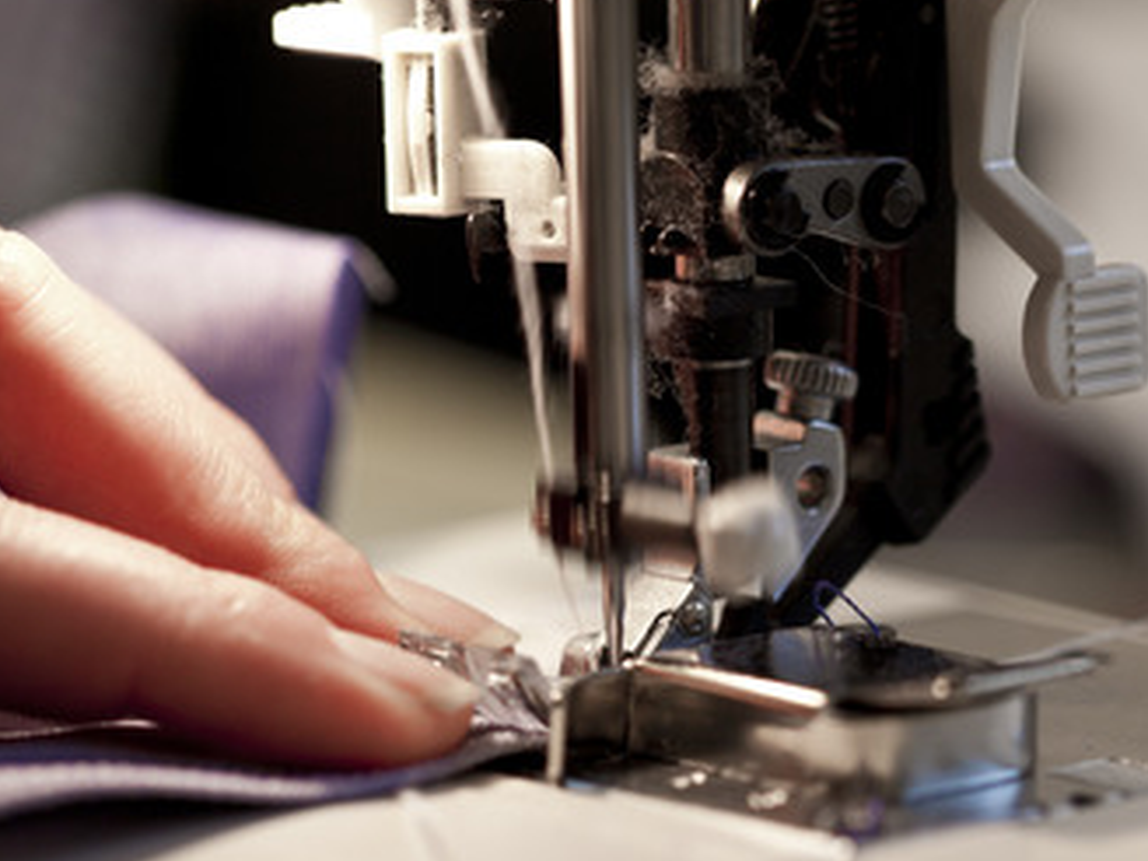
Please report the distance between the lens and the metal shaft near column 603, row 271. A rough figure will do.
34 centimeters

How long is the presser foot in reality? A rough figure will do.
4 centimeters

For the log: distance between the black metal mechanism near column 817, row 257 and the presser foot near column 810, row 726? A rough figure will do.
5 centimeters

